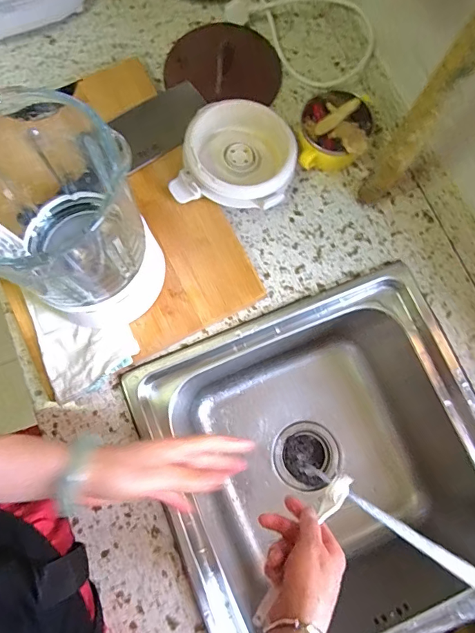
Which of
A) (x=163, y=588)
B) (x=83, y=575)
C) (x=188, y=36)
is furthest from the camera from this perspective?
(x=188, y=36)

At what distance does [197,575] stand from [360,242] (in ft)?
1.496

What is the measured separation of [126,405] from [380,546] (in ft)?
1.478

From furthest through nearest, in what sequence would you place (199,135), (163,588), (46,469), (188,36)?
(188,36), (199,135), (163,588), (46,469)

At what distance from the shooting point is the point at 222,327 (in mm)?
540

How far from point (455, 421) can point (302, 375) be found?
25.3 centimetres

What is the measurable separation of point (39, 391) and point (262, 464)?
37.2cm

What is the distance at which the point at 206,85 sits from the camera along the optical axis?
0.602 metres

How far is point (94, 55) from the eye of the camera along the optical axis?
625mm

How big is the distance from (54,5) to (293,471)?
31.45 inches

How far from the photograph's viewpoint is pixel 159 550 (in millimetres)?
487

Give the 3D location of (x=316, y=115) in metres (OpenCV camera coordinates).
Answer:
(0.107, -0.271, 0.565)

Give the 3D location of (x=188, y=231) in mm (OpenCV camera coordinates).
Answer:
(-64, -110, 543)

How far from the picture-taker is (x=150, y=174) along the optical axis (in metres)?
0.554

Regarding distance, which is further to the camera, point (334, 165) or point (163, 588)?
point (334, 165)

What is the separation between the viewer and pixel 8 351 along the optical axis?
1310mm

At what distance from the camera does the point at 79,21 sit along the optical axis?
0.637 m

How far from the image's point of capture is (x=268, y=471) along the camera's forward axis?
2.290 feet

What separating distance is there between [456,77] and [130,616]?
62.3 centimetres

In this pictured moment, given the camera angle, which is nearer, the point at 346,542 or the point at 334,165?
the point at 334,165

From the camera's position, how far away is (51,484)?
337 millimetres

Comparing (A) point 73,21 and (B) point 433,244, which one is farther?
(A) point 73,21

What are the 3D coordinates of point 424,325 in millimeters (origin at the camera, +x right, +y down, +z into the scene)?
(244, 12, 547)
